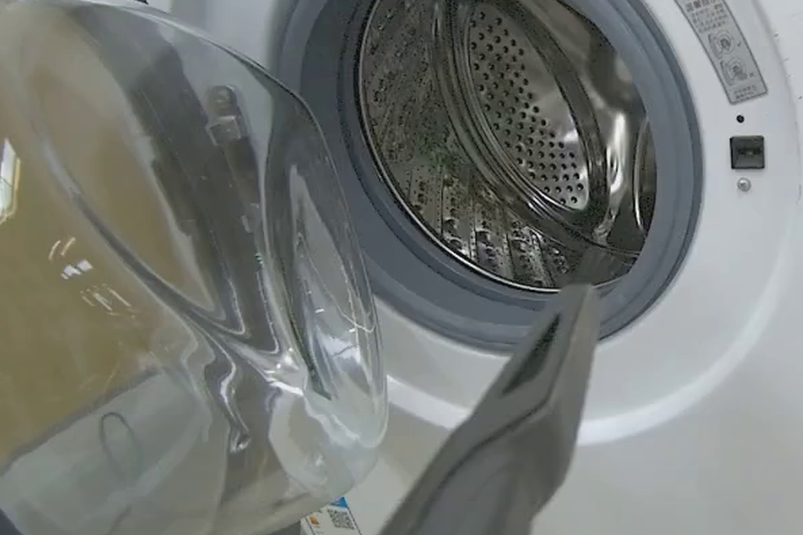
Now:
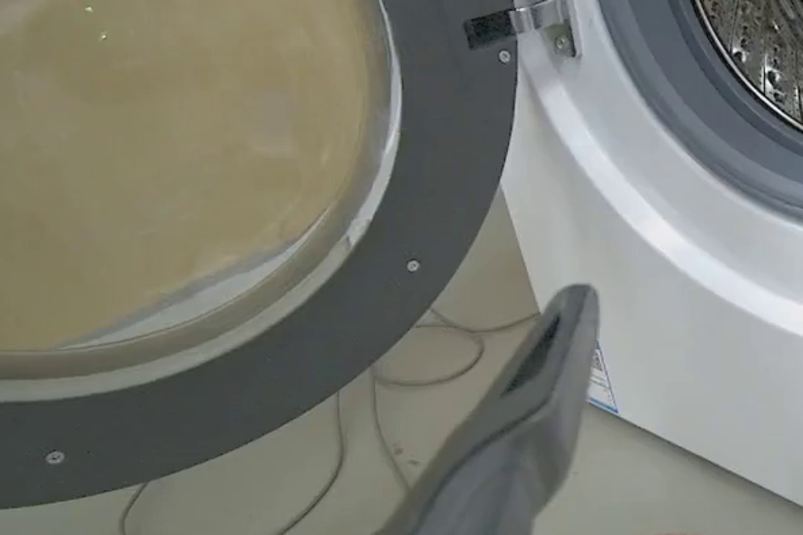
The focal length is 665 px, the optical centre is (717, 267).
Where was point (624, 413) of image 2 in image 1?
out of view
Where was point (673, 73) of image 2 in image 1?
[376, 251]
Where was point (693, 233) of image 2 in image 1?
[415, 377]
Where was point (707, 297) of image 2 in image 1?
[435, 429]
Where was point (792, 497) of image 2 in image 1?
out of view
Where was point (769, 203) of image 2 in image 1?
[472, 341]
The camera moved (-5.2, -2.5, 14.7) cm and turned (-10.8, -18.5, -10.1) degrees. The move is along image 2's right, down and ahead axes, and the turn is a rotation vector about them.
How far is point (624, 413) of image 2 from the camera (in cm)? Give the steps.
In image 1: out of view, so can't triangulate
Depth by eye ≈ 67.1 cm
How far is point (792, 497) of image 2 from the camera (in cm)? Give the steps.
In image 1: out of view, so can't triangulate
Depth by eye ≈ 58.4 cm
